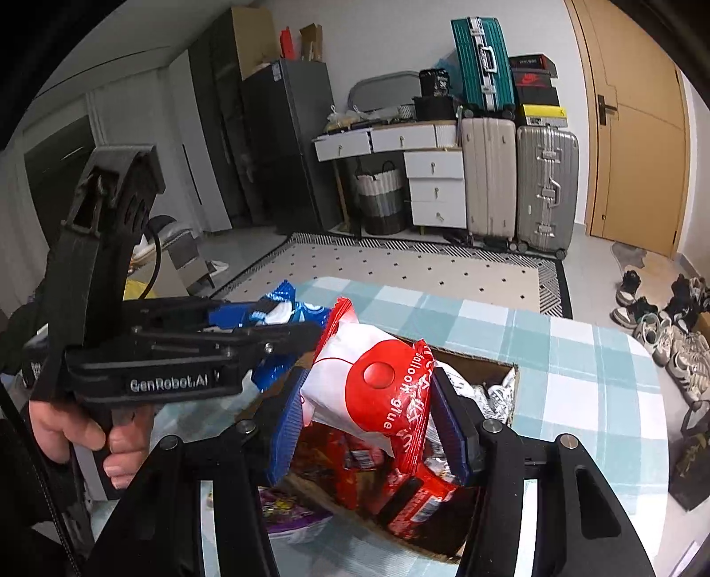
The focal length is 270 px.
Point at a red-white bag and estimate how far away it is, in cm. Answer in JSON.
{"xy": [366, 385], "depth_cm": 10.9}
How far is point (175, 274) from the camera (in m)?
1.196
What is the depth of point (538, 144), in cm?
109.7
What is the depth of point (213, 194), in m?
2.786
